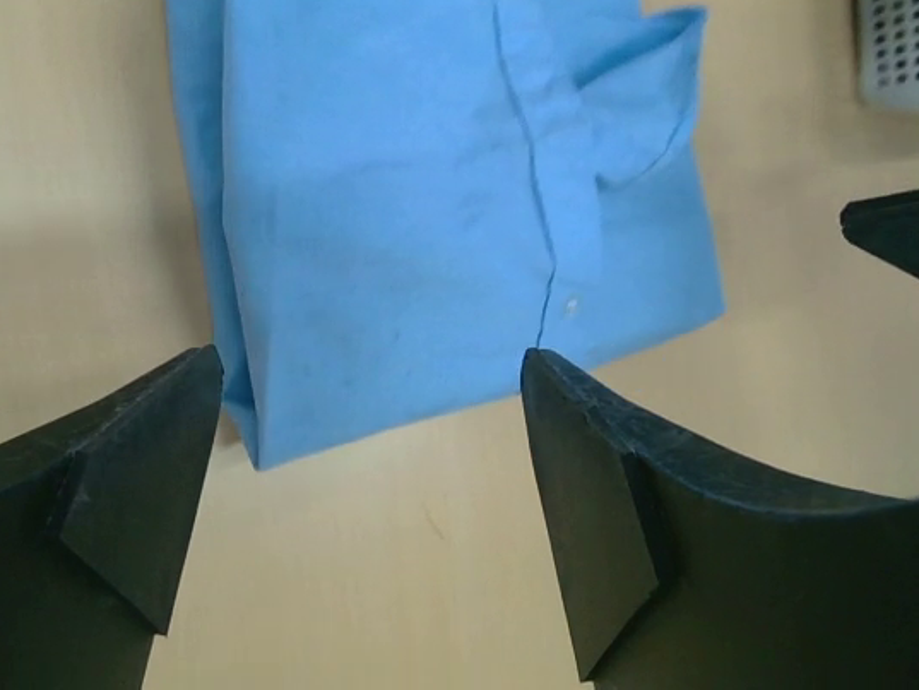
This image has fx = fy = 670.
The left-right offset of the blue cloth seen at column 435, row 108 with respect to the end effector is 2.1 cm to the right.
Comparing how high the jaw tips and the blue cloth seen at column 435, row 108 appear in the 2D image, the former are lower.
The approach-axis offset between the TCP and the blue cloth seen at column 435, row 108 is 13.1 cm.
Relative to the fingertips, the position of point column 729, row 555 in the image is lower.
